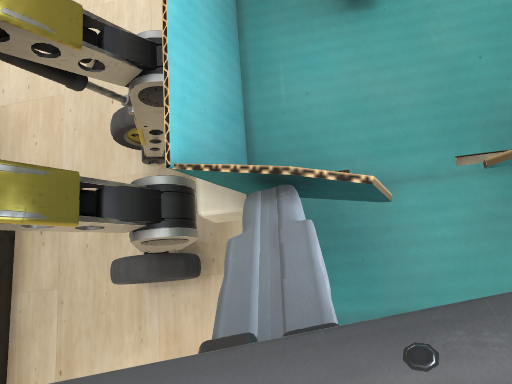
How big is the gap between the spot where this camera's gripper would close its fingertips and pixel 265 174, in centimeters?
2.3

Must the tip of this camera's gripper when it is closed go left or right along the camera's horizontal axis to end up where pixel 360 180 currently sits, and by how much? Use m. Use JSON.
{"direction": "right", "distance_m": 0.027}

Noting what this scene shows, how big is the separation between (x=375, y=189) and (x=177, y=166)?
0.240 feet

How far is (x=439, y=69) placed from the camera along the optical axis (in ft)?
0.637

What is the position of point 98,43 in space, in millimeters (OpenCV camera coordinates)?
(-230, -217, 570)

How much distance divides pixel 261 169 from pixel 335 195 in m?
0.044

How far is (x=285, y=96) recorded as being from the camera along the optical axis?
208mm

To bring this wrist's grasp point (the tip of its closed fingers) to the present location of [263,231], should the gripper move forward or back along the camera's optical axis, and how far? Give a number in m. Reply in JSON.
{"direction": "back", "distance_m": 0.031}

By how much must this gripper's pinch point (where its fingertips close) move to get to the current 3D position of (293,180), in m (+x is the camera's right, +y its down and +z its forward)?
(0.006, -0.011, -0.014)

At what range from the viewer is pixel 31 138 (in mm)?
1221

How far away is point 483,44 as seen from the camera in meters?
0.192

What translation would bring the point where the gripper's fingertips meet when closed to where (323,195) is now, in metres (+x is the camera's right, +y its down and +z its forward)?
(0.021, -0.006, 0.014)

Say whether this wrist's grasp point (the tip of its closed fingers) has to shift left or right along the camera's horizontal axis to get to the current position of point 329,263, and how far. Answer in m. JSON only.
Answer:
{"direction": "right", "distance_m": 0.027}

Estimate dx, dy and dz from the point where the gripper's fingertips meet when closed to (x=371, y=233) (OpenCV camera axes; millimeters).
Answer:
(47, 13, 32)

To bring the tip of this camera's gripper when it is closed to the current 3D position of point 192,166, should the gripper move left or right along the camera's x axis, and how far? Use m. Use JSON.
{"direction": "left", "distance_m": 0.031}

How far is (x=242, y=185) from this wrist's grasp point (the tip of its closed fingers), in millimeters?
22

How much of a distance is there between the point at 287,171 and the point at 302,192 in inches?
1.50

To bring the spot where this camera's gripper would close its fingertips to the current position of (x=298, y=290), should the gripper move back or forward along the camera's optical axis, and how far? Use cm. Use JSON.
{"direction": "back", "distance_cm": 6.1}

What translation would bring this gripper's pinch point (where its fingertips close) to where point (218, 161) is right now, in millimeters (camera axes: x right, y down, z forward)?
(-25, -21, 25)

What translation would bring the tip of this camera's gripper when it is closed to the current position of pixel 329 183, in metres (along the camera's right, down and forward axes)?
(0.018, -0.010, -0.017)
